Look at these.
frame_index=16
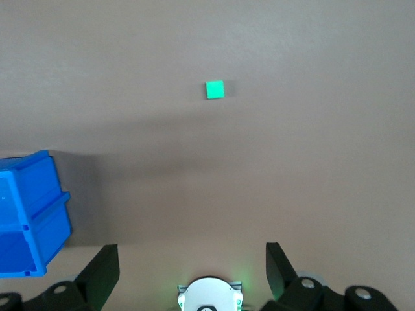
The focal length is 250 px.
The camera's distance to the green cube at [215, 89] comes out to 53.1 centimetres.
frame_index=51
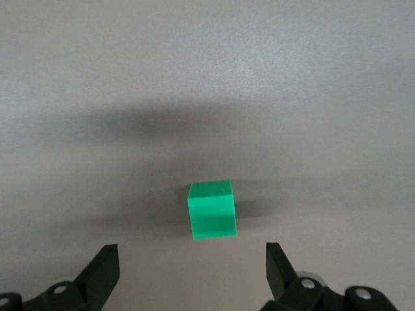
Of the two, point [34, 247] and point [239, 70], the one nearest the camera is point [239, 70].
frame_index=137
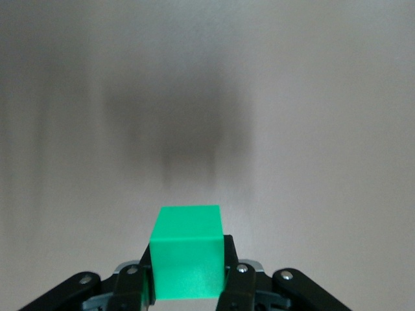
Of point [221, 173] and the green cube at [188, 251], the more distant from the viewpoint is point [221, 173].
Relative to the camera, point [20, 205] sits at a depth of 24.6 centimetres.
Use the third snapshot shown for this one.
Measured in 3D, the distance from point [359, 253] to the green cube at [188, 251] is 22.5 centimetres.
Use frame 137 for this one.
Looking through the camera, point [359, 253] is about 26.0 centimetres away.
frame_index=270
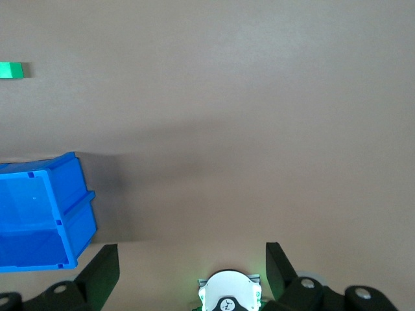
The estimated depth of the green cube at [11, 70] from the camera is 57.7 centimetres.
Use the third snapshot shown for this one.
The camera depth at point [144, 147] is 24.8 centimetres.
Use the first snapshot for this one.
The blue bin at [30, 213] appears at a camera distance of 52.6 centimetres.
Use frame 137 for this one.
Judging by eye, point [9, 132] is 24.2 centimetres from the camera.
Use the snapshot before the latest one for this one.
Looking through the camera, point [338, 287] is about 26.1 centimetres away.
